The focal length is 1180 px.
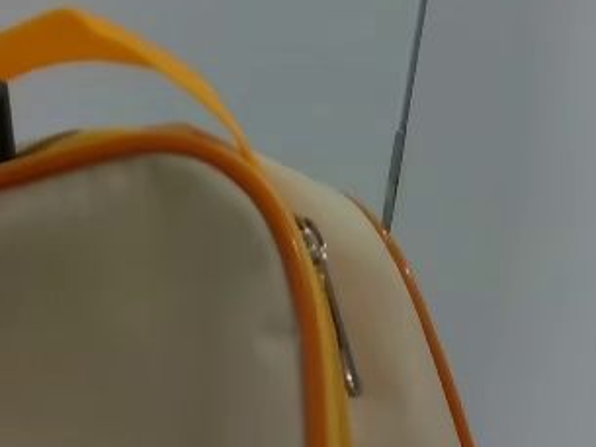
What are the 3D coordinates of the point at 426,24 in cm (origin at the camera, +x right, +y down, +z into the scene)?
(6.0, -9.3, 54.8)

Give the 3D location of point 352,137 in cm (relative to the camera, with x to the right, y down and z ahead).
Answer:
(2.7, -4.2, 57.7)

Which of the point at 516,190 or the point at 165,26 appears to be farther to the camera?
the point at 165,26

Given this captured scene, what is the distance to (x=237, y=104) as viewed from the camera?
24.85 inches

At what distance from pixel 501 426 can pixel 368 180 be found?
13.4 centimetres

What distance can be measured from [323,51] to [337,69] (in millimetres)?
13

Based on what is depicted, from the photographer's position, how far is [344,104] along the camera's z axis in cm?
58.2

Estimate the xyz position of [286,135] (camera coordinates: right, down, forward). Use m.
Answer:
(-0.006, -0.045, 0.608)

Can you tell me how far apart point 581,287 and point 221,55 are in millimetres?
249

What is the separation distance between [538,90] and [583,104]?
0.02 m

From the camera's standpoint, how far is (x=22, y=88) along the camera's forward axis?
2.503 feet

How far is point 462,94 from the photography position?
0.53m

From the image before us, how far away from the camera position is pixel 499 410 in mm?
518

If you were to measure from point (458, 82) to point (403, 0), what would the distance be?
0.173 feet

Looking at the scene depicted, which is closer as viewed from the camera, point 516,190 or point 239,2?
point 516,190

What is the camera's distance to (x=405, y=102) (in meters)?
0.56

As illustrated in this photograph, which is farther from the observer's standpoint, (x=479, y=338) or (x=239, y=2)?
(x=239, y=2)

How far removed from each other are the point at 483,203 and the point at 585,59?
7.9 cm

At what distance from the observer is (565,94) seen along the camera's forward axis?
49.8cm

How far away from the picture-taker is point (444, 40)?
0.54m

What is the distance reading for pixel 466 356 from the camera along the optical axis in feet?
1.74
